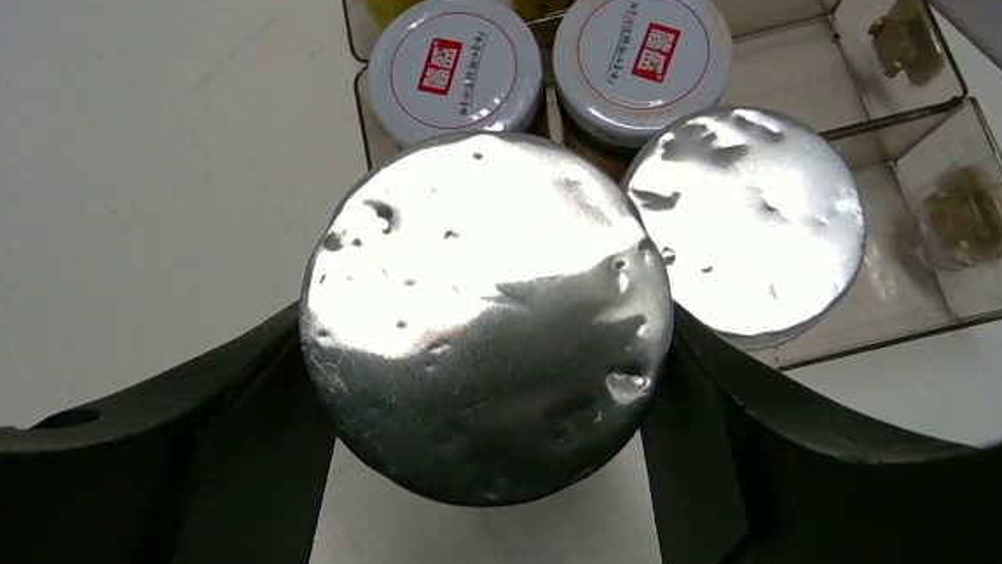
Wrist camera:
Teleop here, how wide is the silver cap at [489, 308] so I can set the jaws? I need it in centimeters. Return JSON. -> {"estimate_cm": 5.5}
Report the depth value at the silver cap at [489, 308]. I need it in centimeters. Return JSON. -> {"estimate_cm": 10.2}
